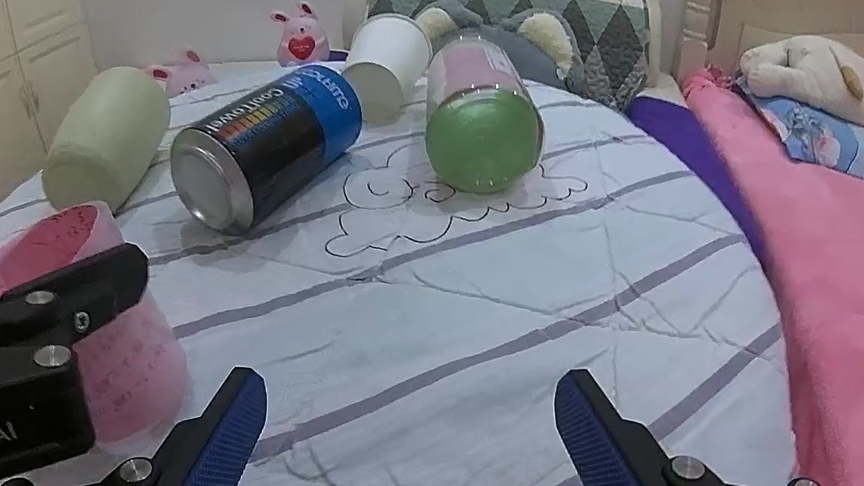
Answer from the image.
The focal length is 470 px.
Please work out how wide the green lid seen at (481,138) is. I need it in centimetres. About 6.3 cm across.
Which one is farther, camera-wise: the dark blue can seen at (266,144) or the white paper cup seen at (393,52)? the white paper cup
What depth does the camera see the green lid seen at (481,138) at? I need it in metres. Depth: 0.241 m.
